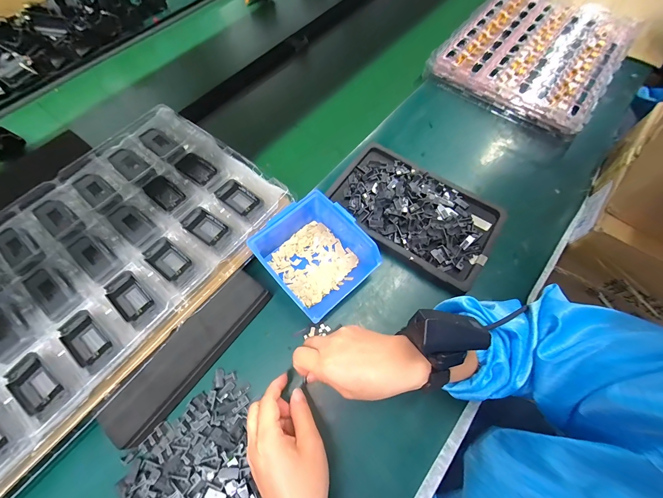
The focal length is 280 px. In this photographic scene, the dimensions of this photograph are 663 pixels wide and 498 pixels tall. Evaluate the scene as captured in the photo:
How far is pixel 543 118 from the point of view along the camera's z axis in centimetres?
49.4

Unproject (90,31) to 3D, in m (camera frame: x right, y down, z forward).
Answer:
(-0.551, -0.497, 0.640)

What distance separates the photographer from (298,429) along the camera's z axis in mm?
277

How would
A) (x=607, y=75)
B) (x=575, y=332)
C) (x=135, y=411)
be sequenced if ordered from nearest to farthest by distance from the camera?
(x=575, y=332) < (x=135, y=411) < (x=607, y=75)

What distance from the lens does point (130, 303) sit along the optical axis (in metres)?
0.333

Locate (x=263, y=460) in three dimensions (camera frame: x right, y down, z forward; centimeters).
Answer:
(-6.0, 18.6, 24.7)

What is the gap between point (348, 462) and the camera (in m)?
0.313

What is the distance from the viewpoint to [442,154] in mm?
489

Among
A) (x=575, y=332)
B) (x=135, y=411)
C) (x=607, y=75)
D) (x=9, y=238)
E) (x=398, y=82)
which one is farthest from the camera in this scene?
(x=398, y=82)

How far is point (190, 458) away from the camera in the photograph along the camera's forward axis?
0.309 meters

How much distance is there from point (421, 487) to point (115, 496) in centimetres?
32.7

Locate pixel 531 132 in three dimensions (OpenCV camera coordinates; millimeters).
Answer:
(366, -213, 513)

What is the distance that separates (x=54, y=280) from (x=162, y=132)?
10.46 inches

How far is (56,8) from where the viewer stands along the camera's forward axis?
650 mm

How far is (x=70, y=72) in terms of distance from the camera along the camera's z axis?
0.628m

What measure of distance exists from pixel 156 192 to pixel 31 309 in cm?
19.8

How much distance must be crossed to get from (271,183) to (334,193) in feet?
0.342

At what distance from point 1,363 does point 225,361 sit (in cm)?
23.3

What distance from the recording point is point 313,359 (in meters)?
0.284

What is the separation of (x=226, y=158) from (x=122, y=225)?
16.8 cm

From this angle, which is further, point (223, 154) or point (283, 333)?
point (223, 154)

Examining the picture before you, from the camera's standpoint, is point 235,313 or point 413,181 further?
point 413,181

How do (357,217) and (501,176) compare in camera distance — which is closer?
(357,217)
